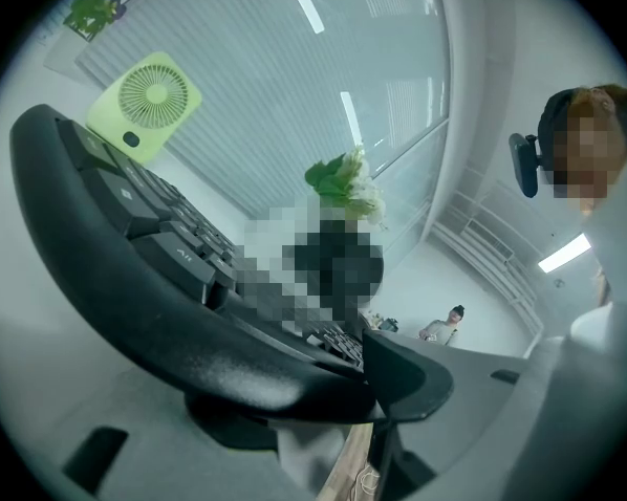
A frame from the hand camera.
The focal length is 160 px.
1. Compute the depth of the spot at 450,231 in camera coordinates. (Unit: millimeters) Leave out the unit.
1829
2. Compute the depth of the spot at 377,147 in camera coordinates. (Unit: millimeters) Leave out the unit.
673
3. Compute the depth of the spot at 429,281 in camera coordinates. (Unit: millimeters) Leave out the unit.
1969
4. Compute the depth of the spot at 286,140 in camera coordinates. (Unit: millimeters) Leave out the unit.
464
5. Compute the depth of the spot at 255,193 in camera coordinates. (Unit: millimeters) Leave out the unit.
530
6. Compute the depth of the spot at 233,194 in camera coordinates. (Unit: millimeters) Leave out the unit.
487
